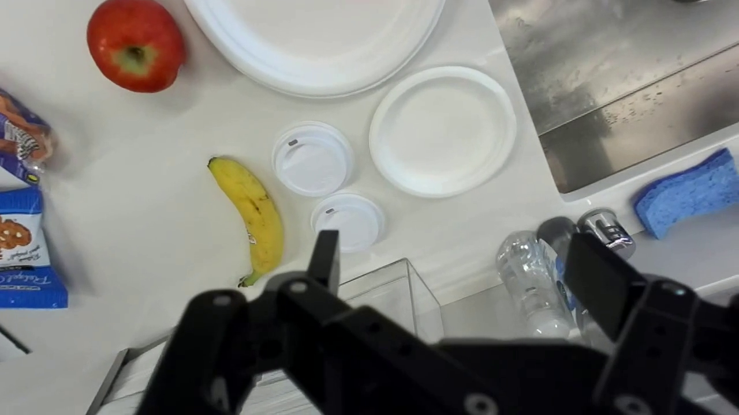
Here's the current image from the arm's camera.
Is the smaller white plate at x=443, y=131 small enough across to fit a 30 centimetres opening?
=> Yes
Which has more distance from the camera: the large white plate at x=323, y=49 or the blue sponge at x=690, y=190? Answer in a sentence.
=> From the camera's viewpoint, the farther of the blue sponge at x=690, y=190 and the large white plate at x=323, y=49 is the blue sponge.
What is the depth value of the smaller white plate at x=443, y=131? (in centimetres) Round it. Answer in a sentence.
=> From the viewpoint of this photo, the smaller white plate at x=443, y=131 is 44 centimetres away.
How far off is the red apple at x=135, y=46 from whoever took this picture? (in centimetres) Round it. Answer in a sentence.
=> In this image, the depth of the red apple at x=135, y=46 is roughly 33 centimetres.
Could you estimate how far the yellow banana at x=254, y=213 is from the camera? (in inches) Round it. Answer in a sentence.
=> Relative to the camera, the yellow banana at x=254, y=213 sits at a depth of 18 inches.
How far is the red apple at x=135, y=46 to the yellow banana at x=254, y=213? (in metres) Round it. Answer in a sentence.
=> The red apple at x=135, y=46 and the yellow banana at x=254, y=213 are 0.20 metres apart.
